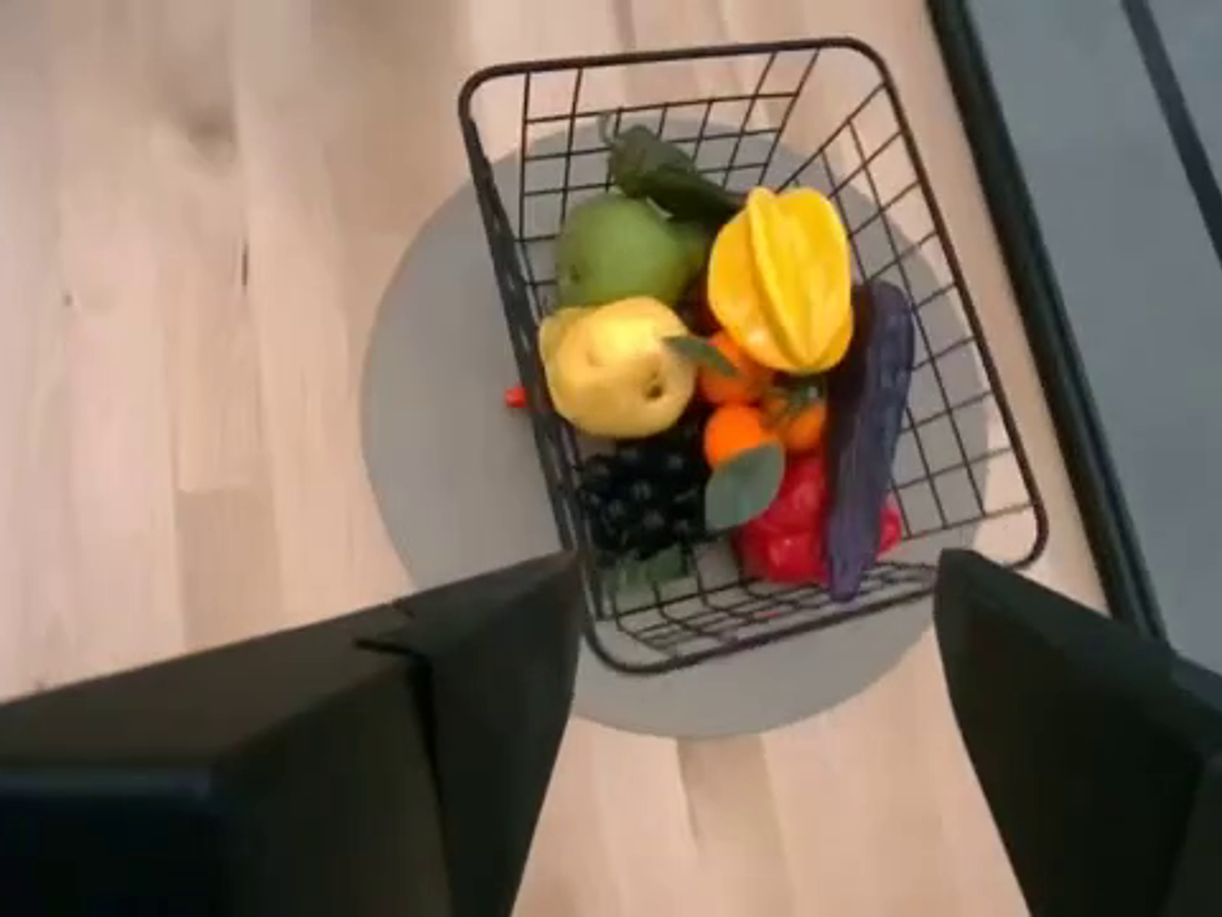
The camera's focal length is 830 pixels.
Looking through the back of a transparency of this image, is the purple eggplant on the right or left of the pale yellow pear? Format: JSON Answer: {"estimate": "left"}
From the camera's view, the space between the green apple and the purple eggplant lies on which side of the purple eggplant, left or right? Format: JSON Answer: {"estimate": "left"}
